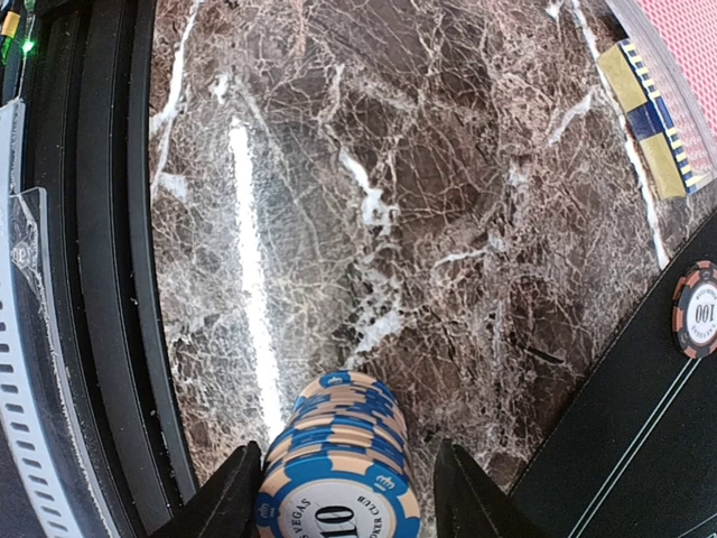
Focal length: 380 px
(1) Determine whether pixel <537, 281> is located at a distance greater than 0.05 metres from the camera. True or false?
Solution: True
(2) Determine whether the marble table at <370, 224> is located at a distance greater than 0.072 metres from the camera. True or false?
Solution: True
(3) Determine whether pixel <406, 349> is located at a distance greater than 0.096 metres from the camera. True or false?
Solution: True
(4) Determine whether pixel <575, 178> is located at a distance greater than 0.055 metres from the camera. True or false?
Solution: True
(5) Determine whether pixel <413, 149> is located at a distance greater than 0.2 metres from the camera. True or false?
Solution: False
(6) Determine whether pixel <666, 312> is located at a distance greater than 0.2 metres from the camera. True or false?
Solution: False
